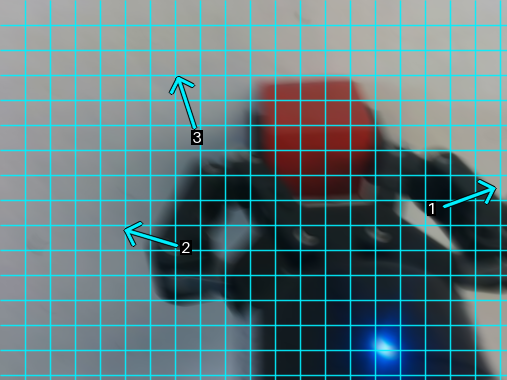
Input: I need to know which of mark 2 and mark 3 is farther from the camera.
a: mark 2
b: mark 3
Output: a: mark 2
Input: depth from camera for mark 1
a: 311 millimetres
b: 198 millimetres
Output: a: 311 millimetres
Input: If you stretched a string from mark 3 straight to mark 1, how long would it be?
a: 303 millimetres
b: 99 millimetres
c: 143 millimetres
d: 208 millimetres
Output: d: 208 millimetres
